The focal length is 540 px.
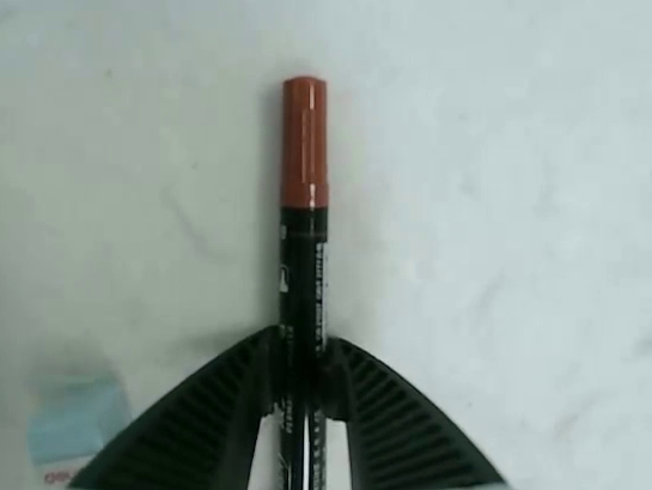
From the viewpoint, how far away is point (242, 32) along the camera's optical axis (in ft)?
0.401

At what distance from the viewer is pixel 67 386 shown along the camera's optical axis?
136mm

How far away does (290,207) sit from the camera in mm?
124

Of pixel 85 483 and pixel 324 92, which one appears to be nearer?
pixel 85 483

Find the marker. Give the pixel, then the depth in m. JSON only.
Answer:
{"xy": [303, 212], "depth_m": 0.123}

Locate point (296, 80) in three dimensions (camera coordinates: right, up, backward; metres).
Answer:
(-0.007, 0.036, -0.121)

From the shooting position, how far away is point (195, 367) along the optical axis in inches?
5.39

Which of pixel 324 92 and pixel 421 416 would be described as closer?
pixel 421 416

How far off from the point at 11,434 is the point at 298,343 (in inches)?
3.18

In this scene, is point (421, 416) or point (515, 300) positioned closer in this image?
point (421, 416)

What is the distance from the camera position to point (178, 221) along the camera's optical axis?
13.0 cm

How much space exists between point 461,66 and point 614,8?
0.037 metres

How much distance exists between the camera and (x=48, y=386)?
136 mm

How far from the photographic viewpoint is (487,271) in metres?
0.136

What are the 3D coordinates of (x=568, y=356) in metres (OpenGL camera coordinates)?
(0.064, -0.029, -0.142)

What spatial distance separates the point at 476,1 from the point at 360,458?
10.0 centimetres

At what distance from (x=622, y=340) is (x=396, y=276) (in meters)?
0.063

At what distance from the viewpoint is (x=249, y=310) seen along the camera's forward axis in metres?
0.135
